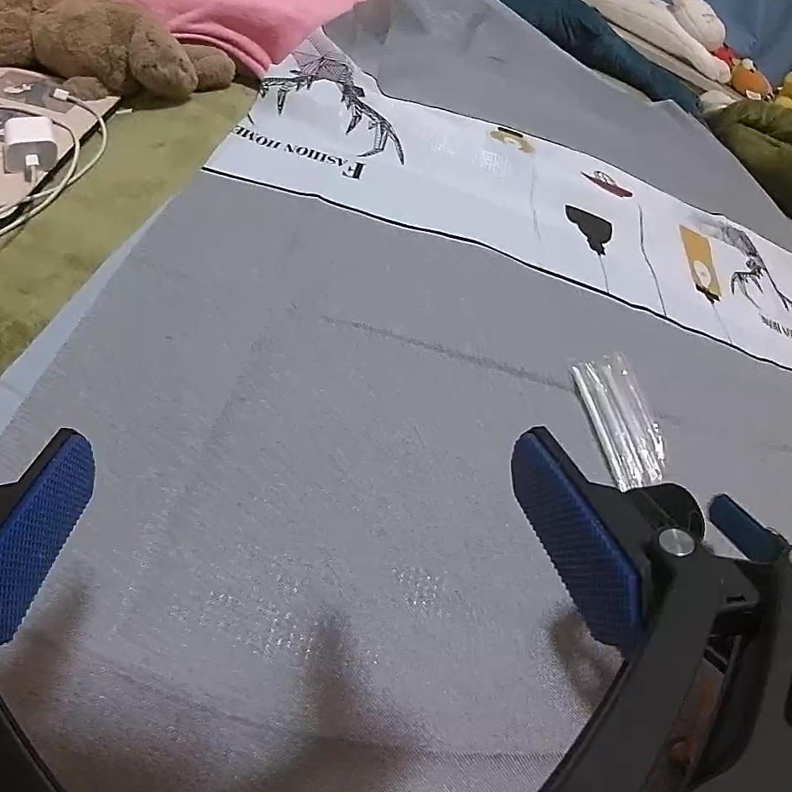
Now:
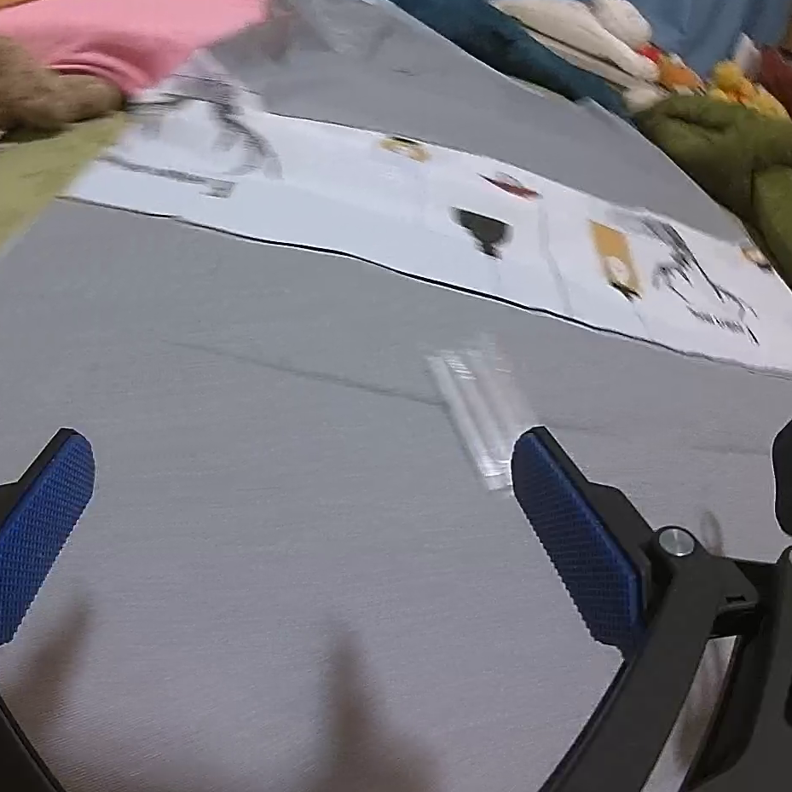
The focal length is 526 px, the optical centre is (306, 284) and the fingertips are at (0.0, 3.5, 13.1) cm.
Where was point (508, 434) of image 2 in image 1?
[624, 423]
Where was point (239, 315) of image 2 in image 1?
[395, 298]
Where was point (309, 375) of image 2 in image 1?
[464, 358]
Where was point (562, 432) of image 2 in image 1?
[663, 422]
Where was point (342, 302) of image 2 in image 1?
[483, 290]
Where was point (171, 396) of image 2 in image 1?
[343, 374]
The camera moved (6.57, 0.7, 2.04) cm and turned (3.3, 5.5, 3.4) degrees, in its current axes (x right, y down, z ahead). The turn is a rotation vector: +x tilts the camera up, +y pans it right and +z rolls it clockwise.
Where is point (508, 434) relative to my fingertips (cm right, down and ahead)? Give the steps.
Same point in image 1: (624, 423)
Lens distortion: too large to triangulate
Depth by eye: about 27.8 cm
Right of the camera: about 11.6 cm
Down from the camera: about 8.7 cm
Offset = (right, down, depth) - fingertips = (11.6, 8.7, 27.8) - (0.0, 3.5, 13.1) = (11.6, 5.2, 14.7) cm
Between the fingers? no
